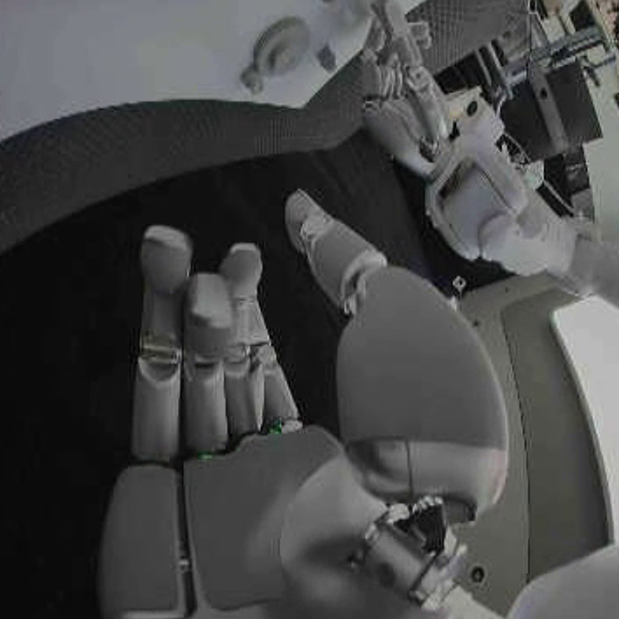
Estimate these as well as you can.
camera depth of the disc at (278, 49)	16.5 cm
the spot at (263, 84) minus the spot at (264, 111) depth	-9.5 cm
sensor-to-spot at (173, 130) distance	20.4 cm
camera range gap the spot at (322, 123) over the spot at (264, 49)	30.7 cm
